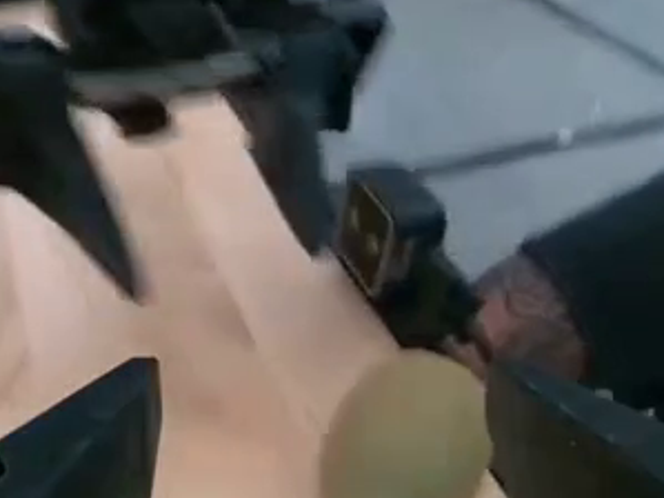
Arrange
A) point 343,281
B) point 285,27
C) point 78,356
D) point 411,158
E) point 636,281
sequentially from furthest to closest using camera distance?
1. point 411,158
2. point 636,281
3. point 343,281
4. point 78,356
5. point 285,27

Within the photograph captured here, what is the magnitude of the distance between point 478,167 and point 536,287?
118.7cm

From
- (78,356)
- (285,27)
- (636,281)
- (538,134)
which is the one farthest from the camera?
(538,134)

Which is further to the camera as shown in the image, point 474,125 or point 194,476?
point 474,125

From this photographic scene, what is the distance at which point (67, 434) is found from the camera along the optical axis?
0.246 ft

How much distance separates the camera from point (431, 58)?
7.718ft

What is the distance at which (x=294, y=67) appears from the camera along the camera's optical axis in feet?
0.846

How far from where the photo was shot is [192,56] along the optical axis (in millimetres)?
254

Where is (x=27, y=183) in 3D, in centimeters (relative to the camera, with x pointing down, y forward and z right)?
(-2.3, 23.9, -10.5)

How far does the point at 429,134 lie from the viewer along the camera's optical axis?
6.531 feet

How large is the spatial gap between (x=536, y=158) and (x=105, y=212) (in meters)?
1.814

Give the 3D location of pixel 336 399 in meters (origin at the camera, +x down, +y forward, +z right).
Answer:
(0.060, 0.289, 0.001)

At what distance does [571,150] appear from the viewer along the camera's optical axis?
1.967 m

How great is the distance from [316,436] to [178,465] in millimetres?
53

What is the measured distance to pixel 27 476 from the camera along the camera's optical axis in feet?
0.214

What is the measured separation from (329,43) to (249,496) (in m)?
0.165

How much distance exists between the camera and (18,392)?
280 millimetres

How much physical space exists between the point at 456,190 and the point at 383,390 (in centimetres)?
157.7

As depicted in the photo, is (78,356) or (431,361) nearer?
(431,361)

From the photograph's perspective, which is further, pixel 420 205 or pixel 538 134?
pixel 538 134

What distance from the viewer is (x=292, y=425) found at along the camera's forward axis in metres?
0.277

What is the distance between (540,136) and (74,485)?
205.1 cm

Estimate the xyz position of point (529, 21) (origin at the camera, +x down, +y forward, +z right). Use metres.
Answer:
(-0.798, 2.625, 0.686)
